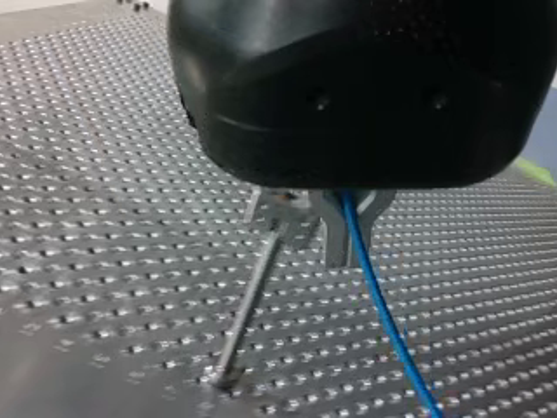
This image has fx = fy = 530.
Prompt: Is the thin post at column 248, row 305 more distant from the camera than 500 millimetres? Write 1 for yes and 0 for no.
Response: 0

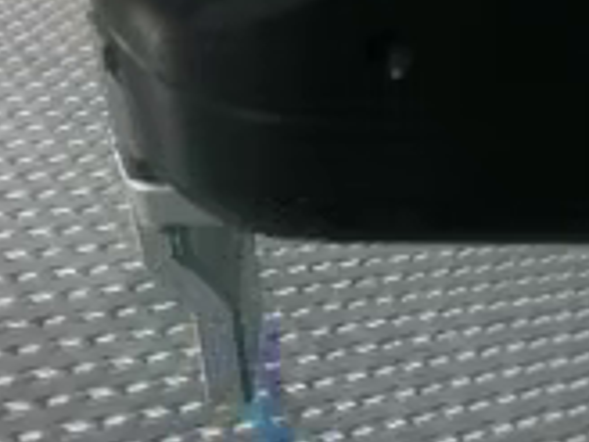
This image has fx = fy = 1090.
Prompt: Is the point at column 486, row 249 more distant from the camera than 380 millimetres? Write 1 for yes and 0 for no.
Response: 1

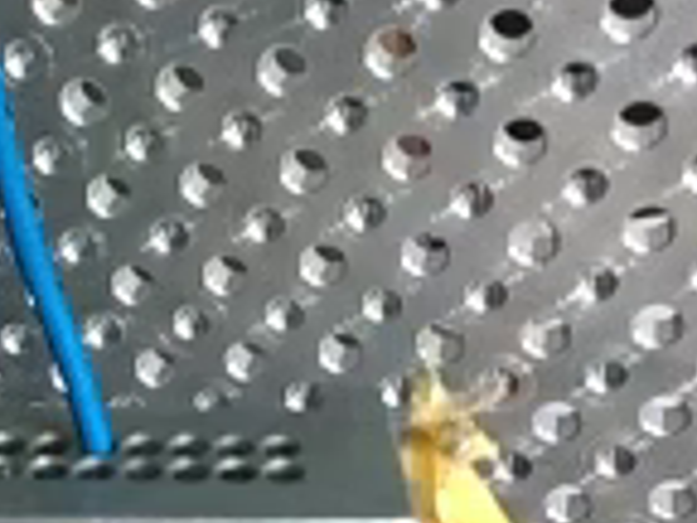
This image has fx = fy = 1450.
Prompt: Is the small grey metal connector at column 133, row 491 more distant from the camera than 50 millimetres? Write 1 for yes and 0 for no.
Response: 1

